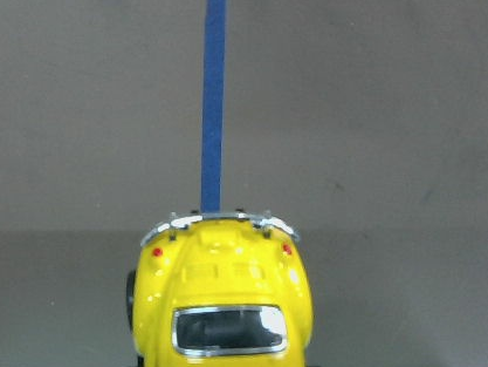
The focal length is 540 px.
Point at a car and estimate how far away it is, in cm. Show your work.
Pixel: (220, 308)
Edges: (136, 347), (304, 347)
Apparent size = 304 - 136 = 168 px
Real size ≈ 4.2 cm
Depth = focal length × real size / apparent size = 540 × 4.2 / 168 = 13.5 cm
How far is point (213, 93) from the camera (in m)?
0.27
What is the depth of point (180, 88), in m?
0.27
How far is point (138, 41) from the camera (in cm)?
26.2
